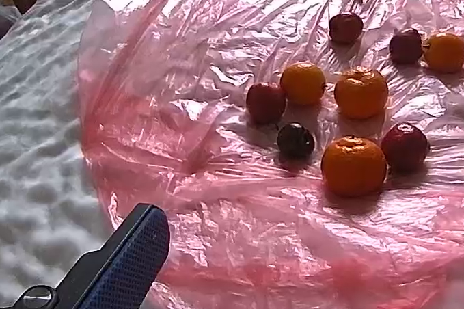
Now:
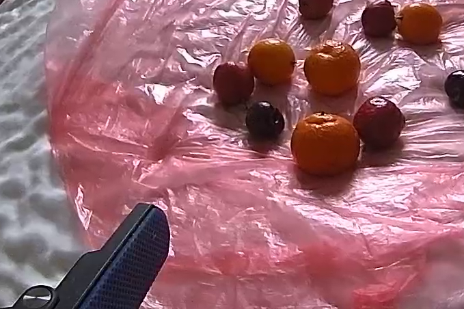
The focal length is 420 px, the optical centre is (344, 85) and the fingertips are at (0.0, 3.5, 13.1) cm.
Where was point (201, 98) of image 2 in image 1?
[233, 116]
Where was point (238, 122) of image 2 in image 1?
[269, 141]
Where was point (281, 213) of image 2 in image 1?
[311, 230]
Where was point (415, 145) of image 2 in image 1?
[438, 170]
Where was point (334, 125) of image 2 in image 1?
[364, 149]
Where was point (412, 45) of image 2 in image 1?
[437, 73]
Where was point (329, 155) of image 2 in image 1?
[357, 176]
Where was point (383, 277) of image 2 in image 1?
[406, 293]
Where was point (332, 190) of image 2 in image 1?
[359, 210]
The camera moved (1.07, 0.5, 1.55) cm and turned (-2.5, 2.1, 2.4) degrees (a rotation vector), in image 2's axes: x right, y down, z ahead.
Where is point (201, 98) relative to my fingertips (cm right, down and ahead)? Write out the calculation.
Match in image 1: (233, 116)
Lens distortion: too large to triangulate
Estimated depth ≈ 31.9 cm
Right of the camera ≈ -11.3 cm
Down from the camera ≈ 1.0 cm
From the fingertips = (right, down, depth) - fingertips = (-11.3, 1.0, 31.9) - (0.0, 3.5, 13.1) = (-11.3, -2.5, 18.8) cm
Between the fingers? no
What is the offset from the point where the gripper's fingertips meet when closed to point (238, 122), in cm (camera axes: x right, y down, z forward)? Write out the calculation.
Match in image 1: (269, 141)
Lens distortion: too large to triangulate
Estimated depth ≈ 31.0 cm
Right of the camera ≈ -8.0 cm
Down from the camera ≈ 2.8 cm
From the fingertips = (right, down, depth) - fingertips = (-8.0, 2.8, 31.0) - (0.0, 3.5, 13.1) = (-8.0, -0.7, 17.9) cm
Between the fingers? no
